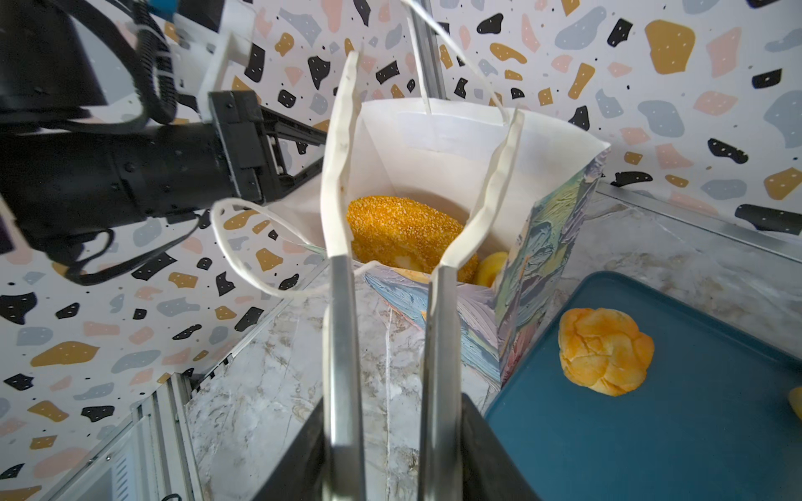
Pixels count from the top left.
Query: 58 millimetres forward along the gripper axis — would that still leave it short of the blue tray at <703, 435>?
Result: Yes.
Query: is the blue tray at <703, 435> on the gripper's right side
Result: Yes.
